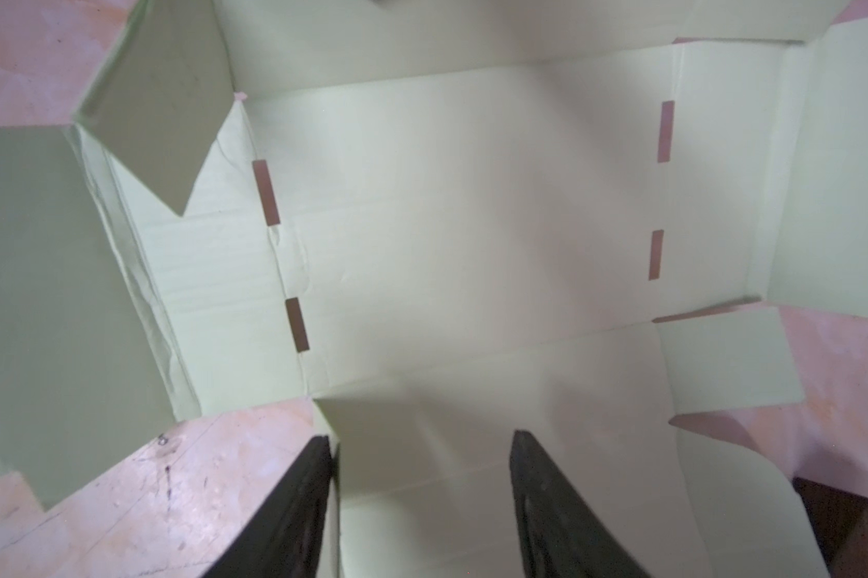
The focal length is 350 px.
Prompt: my fingertips and the paper box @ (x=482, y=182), less than 58 mm apart?
Response: No.

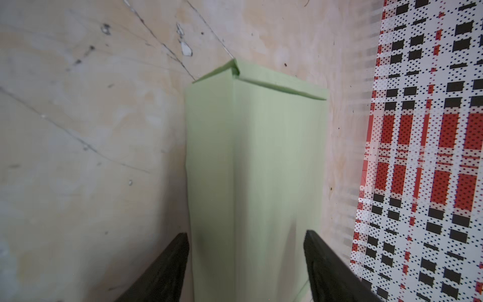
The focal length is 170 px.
Prompt: my fingertips and the pale mint-green cardboard paper box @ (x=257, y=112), less than 40 mm apart?
Response: No.

